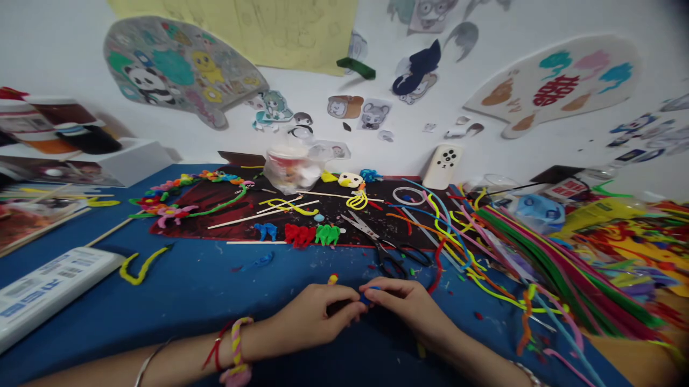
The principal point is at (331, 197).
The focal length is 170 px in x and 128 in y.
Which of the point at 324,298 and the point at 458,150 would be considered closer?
the point at 324,298

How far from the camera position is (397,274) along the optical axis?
297mm

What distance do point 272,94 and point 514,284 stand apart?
70.9 cm

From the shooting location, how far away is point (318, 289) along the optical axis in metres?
0.208

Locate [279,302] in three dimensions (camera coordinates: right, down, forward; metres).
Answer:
(-0.076, 0.202, 0.247)

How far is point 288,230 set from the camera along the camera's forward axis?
0.329m

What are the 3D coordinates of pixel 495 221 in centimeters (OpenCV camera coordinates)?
(38.1, 7.3, 39.6)

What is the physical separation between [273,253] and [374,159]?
43.9 cm

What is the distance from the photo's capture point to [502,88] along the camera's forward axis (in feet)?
1.198

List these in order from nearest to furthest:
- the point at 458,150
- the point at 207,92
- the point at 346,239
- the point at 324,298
the point at 324,298, the point at 346,239, the point at 207,92, the point at 458,150

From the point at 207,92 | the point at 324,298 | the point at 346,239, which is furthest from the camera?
the point at 207,92

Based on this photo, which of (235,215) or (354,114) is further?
(354,114)

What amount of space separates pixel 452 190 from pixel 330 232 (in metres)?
0.449

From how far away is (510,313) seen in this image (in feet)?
0.892

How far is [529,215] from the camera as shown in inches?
17.89

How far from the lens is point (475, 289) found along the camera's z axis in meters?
0.293

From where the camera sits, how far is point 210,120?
43.2 centimetres

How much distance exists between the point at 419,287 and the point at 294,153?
0.364 meters

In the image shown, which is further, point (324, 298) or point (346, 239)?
point (346, 239)

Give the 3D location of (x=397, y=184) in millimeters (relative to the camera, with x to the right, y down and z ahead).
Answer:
(209, -56, 542)

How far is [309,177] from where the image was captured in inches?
16.06

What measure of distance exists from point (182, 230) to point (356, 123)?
49.4 centimetres

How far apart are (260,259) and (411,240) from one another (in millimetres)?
295
